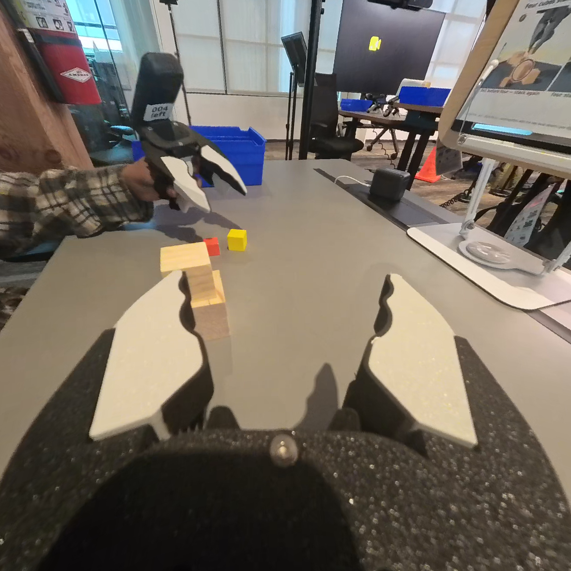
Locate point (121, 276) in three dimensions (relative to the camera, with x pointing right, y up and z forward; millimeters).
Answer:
(-218, 12, 318)

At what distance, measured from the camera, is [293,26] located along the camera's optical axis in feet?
13.228

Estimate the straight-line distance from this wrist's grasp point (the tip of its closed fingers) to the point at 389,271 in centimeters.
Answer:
26.5

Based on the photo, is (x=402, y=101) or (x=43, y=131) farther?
(x=402, y=101)

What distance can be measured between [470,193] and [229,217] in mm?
3396

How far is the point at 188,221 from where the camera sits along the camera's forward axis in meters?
0.450

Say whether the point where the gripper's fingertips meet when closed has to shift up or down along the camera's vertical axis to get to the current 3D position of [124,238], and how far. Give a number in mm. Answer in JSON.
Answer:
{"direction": "up", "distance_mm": 68}

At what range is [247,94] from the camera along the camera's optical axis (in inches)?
170.64

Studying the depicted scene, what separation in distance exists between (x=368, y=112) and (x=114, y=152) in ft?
8.313

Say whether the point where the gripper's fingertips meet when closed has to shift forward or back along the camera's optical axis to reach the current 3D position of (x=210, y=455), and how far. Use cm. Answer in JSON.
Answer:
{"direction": "back", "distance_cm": 9.5}

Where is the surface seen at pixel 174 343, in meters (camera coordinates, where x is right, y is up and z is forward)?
(-0.036, -0.019, 0.078)

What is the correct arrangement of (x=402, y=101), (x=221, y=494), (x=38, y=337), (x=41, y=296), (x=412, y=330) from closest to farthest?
1. (x=221, y=494)
2. (x=412, y=330)
3. (x=38, y=337)
4. (x=41, y=296)
5. (x=402, y=101)

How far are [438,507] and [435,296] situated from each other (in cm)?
32.8

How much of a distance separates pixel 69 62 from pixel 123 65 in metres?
4.430

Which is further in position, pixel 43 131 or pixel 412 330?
pixel 43 131

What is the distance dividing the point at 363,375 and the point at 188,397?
0.051 m

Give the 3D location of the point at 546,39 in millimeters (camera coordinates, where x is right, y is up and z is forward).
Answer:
(302, 285, 278)

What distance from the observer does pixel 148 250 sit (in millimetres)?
367

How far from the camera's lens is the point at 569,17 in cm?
26.1

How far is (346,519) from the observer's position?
0.041 meters

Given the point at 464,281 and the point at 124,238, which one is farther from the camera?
the point at 124,238

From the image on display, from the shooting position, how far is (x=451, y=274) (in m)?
0.360

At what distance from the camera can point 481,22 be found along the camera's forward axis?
4667 millimetres

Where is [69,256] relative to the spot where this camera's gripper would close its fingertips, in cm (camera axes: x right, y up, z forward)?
(-31.1, 3.3, 20.1)

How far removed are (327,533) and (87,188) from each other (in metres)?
0.479

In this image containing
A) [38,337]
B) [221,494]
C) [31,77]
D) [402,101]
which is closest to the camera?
[221,494]

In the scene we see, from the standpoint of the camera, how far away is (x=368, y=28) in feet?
10.889
